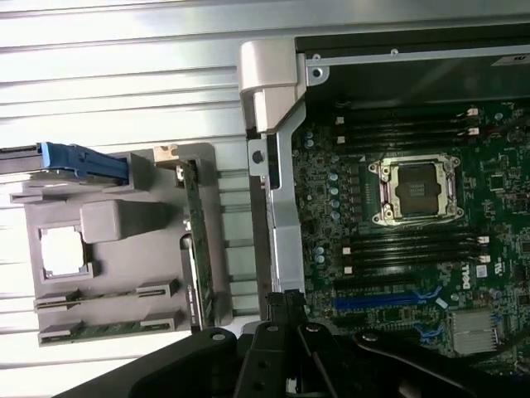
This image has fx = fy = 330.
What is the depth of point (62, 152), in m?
0.214
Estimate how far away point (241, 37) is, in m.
0.372
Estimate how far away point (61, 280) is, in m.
0.350
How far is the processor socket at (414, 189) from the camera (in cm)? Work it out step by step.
Actual span ≈ 8.5 cm
Edges: (379, 192), (455, 187)
Span in pixels = √((455 - 379)² + (192 - 187)²) = 76 px
Distance = focal length · actual span / span in pixels = 330 · 8.5 / 76 = 36.9 cm
